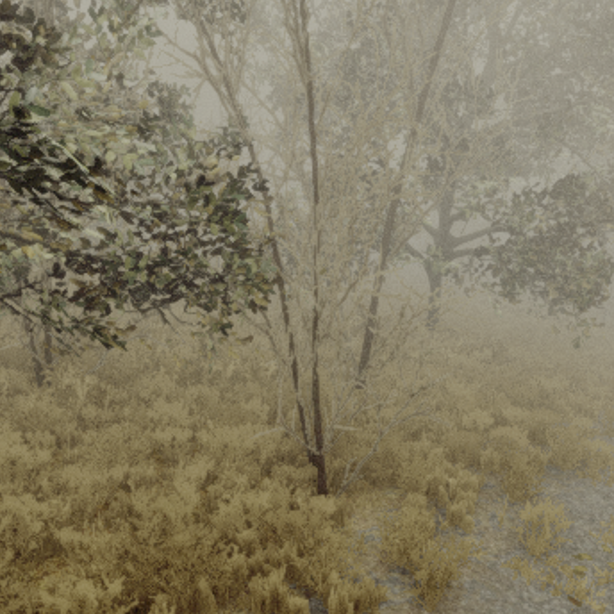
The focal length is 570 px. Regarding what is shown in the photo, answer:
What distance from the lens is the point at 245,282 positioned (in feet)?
26.1

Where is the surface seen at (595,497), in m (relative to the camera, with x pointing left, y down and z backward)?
(-4.17, 2.76, -7.50)

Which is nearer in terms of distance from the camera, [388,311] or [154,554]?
[154,554]

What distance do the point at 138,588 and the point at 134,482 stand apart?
2162 millimetres

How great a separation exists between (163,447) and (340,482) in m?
2.41

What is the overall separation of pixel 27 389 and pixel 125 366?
1500mm

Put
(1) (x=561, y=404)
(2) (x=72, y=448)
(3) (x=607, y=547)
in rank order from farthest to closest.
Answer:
(1) (x=561, y=404) > (2) (x=72, y=448) > (3) (x=607, y=547)

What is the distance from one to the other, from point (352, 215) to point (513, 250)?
8557 mm

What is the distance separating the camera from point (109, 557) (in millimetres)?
4641

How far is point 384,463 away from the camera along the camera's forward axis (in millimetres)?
7594

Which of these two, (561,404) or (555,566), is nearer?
(555,566)

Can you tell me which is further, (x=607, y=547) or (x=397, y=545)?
(x=607, y=547)

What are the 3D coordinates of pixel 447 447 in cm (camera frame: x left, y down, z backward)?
(-213, 214, -825)

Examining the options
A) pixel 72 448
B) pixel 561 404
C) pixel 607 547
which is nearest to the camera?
pixel 607 547

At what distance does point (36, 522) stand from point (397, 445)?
4.35m

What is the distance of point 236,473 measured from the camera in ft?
22.0

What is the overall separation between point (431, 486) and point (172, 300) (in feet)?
13.4

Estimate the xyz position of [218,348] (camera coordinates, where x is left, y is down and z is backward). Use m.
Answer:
(1.62, 0.88, -11.36)

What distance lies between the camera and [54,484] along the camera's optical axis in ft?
20.9

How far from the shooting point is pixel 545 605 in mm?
4949

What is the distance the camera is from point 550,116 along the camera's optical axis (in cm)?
1385

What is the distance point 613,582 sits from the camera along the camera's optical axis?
17.7 feet

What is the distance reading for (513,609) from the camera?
16.0 feet
